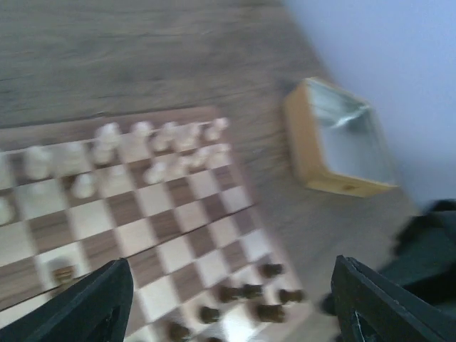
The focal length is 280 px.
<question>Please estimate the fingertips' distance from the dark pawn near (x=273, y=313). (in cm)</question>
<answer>It measures 20.7 cm.</answer>
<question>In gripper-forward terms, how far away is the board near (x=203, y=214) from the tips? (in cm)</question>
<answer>Approximately 18.6 cm.</answer>
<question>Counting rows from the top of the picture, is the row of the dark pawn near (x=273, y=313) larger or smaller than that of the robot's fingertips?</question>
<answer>The row number is larger for the dark pawn near (x=273, y=313).</answer>
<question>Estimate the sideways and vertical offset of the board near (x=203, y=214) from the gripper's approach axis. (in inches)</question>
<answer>To center the board near (x=203, y=214) on the tool axis, the gripper moves 1.2 in left and 3.8 in down.</answer>
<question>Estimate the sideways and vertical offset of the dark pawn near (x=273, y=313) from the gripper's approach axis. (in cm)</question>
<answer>It's 4.1 cm right and 16.7 cm down in the gripper's frame.</answer>
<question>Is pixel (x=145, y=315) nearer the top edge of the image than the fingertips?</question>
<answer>No.</answer>
